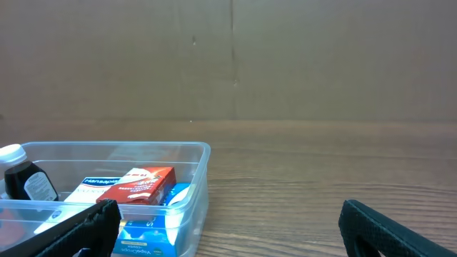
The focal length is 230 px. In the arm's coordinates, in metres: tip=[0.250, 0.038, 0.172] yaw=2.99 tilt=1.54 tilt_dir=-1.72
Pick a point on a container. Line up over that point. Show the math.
Container: pixel (201, 171)
Spot straight below the gripper: below the image
Gap right in the image ≈ -0.036 m
Gap up in the image ≈ 0.149 m
Image right, in the arm's axes = (cos(yaw), sin(yaw)) = (cos(2.99), sin(2.99)) = (-0.989, 0.151)
Image up, in the arm's axes = (-sin(yaw), cos(yaw)) = (-0.151, -0.989)
Move = gap right × image right + gap up × image up = -0.036 × (-0.989, 0.151) + 0.149 × (-0.151, -0.989) = (0.013, -0.153) m
New position = tip + move = (0.250, 0.038) + (0.013, -0.153) = (0.263, -0.115) m
Length of the move = √(0.013² + (-0.153)²) = 0.154 m
Lined up to begin with (within 0.02 m)? 0.154 ≥ 0.02, so no
